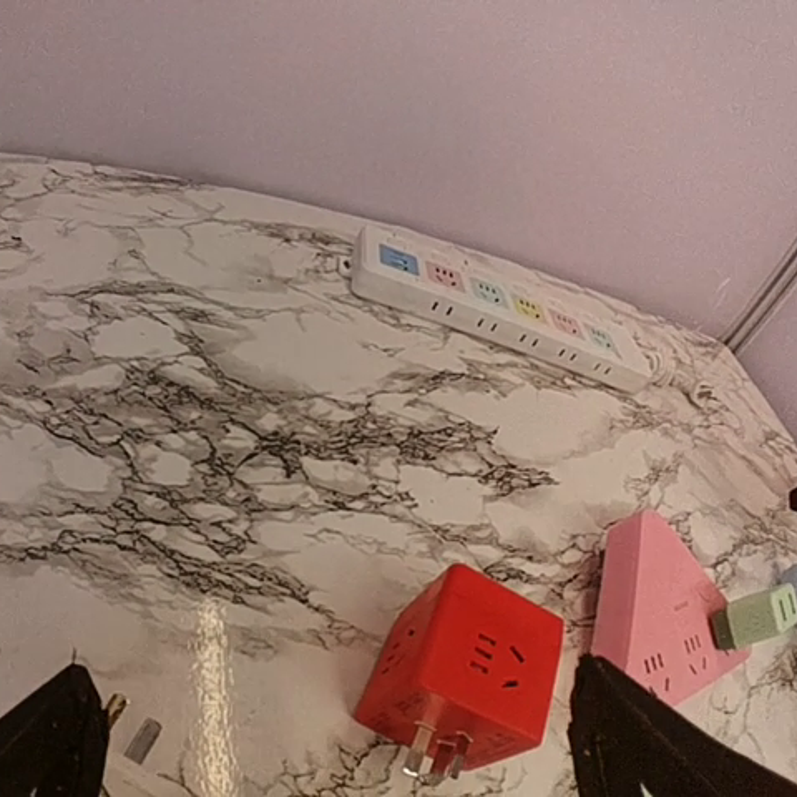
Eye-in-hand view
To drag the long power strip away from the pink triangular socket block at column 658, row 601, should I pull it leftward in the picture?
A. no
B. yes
B.
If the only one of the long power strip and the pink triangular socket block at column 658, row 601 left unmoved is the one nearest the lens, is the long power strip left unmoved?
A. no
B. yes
A.
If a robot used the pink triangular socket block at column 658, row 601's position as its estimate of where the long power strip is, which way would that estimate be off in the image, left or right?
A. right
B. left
A.
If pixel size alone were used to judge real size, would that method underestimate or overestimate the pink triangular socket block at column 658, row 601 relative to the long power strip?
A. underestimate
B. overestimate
B.
